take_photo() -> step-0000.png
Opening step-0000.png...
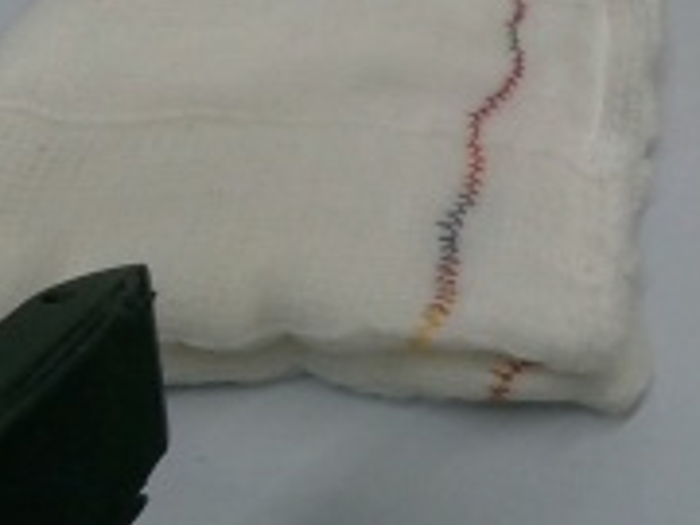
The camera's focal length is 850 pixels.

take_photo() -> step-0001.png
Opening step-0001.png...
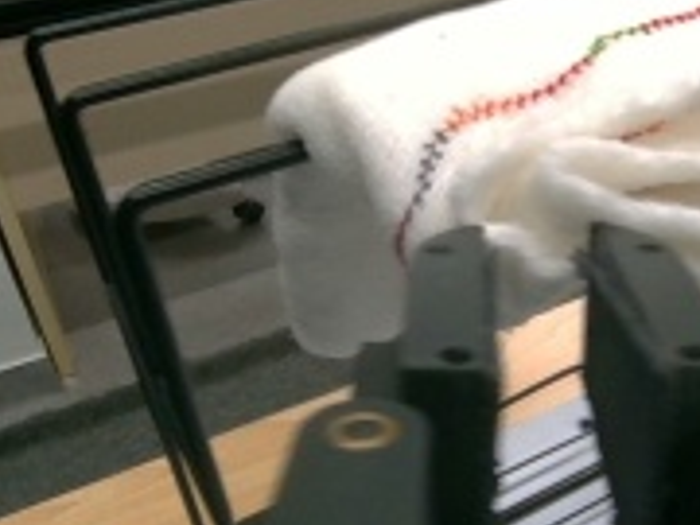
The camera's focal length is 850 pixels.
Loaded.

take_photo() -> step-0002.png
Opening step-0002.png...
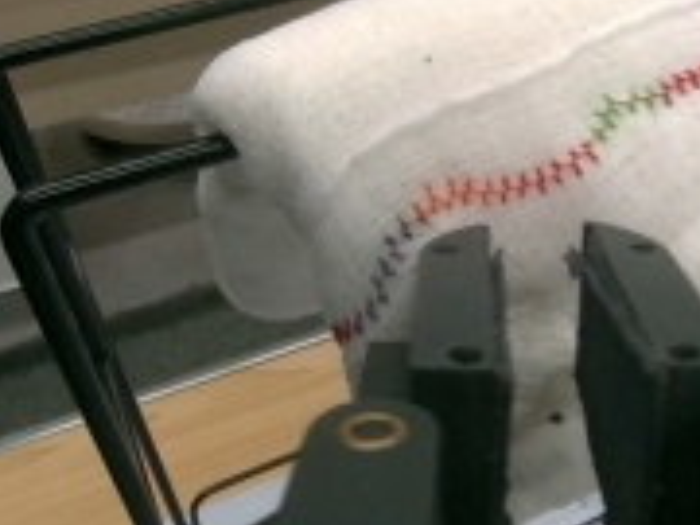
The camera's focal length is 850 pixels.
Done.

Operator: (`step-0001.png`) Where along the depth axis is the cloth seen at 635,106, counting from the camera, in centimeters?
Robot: roughly 13.2 cm
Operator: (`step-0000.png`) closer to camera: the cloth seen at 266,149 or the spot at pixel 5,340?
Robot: the spot at pixel 5,340
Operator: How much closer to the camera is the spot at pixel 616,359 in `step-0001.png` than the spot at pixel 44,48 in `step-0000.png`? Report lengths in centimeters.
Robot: 8.2 cm
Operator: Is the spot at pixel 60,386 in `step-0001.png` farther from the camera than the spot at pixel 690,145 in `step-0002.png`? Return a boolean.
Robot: true
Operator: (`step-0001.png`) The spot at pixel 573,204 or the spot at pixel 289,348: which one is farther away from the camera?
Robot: the spot at pixel 289,348
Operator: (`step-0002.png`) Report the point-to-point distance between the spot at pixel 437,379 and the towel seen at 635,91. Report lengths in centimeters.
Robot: roughly 6.4 cm
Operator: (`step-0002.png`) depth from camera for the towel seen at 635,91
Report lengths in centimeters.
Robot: roughly 11.6 cm
